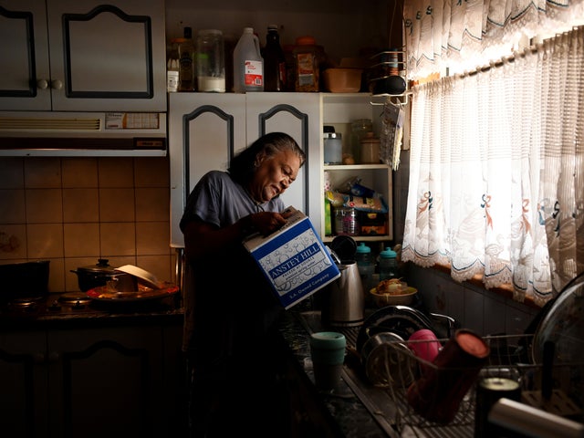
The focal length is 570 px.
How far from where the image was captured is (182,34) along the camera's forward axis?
2559 millimetres

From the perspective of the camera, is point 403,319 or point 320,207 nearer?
point 403,319

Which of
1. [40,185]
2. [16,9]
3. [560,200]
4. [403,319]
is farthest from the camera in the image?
[40,185]

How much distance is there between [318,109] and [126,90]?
77 cm

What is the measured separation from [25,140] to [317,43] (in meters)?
1.34

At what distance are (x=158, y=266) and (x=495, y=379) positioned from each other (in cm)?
207

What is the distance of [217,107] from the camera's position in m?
2.30

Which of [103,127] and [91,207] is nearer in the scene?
[103,127]

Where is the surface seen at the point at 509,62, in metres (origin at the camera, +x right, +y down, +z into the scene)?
(0.57, -0.41, 1.49)

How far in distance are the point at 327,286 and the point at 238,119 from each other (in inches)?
32.0

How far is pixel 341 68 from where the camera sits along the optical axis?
2.39m

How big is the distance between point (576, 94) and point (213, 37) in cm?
155

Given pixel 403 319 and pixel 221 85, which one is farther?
pixel 221 85

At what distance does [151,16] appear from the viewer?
2.28m

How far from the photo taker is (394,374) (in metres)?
1.29

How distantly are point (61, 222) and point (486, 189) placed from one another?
193cm

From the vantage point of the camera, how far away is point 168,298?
96.2 inches

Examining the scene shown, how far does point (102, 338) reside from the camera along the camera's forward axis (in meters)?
2.27

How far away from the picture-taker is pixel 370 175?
261 centimetres

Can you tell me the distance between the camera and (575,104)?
48.2 inches

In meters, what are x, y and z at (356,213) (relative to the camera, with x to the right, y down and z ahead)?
(0.28, -0.03, 2.45)

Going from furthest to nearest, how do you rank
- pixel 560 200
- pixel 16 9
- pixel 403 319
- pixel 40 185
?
pixel 40 185, pixel 16 9, pixel 403 319, pixel 560 200

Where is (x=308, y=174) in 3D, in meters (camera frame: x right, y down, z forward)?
(0.07, -0.18, 2.35)
